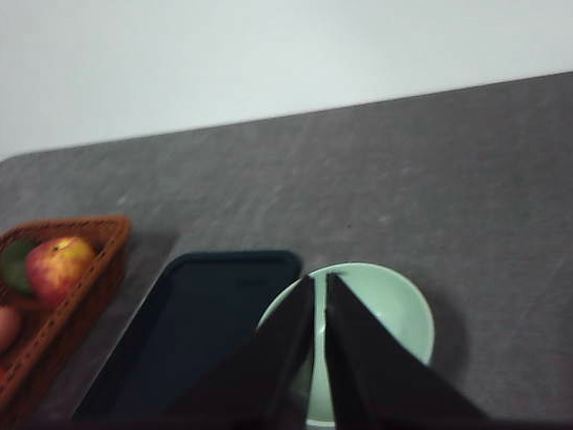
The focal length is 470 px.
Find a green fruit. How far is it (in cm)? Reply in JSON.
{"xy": [13, 267], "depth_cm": 53.6}
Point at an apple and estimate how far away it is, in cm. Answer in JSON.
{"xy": [58, 261], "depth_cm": 49.3}
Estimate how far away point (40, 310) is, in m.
0.529
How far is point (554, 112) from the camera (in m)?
0.596
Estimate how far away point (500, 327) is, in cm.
38.1
